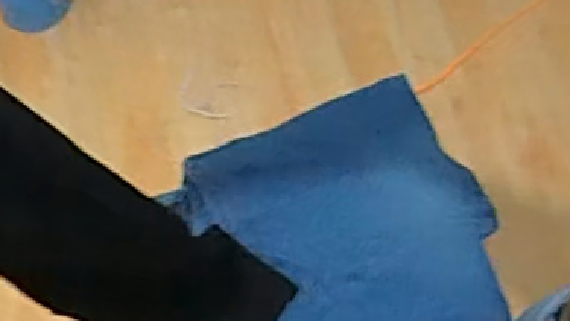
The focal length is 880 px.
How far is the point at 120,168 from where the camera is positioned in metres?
1.463

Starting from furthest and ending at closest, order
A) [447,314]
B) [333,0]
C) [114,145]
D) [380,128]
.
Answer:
1. [333,0]
2. [114,145]
3. [380,128]
4. [447,314]

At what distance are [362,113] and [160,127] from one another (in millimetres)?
647

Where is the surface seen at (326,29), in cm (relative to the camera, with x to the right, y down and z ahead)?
(7.7, -24.3, 163.1)

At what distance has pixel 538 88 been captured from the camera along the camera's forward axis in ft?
4.820

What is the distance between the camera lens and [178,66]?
1534 millimetres

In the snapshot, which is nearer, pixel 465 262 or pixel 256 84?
pixel 465 262

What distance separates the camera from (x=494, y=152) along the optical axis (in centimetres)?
144.7

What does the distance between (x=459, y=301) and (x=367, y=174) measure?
0.498 ft

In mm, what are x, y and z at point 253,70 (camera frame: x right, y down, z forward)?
(-56, -160, 1575)

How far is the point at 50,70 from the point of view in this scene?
1466 millimetres

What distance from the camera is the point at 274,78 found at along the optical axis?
5.155ft

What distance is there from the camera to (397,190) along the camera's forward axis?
86.5 centimetres

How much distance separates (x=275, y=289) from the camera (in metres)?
0.823

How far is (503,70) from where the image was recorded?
4.874 ft

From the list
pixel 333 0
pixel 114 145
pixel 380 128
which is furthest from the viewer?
pixel 333 0

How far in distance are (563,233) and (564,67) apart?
287mm

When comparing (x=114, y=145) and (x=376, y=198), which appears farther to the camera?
(x=114, y=145)

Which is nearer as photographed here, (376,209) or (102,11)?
(376,209)

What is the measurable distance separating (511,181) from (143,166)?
1.980 ft

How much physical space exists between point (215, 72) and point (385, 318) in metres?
0.816

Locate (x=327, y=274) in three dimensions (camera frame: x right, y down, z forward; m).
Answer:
(0.041, 0.107, 0.838)

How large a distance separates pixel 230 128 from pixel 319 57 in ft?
0.722
